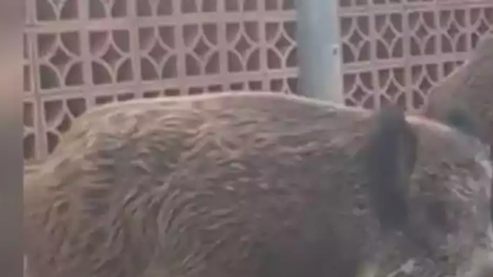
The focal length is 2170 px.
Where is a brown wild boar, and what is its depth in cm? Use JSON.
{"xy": [258, 250], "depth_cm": 491.9}
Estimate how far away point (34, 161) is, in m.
4.71
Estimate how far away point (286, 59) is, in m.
5.02
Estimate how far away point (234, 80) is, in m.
4.97
